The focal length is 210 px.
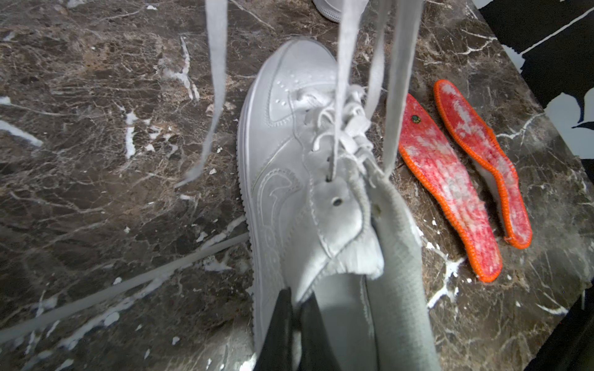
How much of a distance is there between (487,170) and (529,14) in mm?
454

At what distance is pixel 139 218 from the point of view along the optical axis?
0.15 metres

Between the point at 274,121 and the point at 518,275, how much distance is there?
33.8 cm

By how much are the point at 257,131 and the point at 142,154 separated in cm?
9.5

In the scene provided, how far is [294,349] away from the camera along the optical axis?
0.216ft

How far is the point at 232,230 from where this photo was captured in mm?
171

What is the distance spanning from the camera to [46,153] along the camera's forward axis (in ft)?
0.48

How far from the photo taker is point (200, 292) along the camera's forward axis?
0.15m

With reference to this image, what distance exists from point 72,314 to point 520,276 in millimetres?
433

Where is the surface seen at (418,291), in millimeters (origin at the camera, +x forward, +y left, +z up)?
(87, -53, -44)

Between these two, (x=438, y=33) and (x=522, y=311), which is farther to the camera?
(x=438, y=33)

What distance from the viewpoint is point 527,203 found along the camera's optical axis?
303mm

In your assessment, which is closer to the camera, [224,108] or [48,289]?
[48,289]

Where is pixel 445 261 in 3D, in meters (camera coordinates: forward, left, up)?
(0.227, -0.168, -0.083)

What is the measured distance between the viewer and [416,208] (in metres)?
0.24

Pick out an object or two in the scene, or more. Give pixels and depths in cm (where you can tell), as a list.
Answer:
- grey ribbed strip (395,288)
- white shoe (282,154): 13.8 cm

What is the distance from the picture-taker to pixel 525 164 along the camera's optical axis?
333 mm
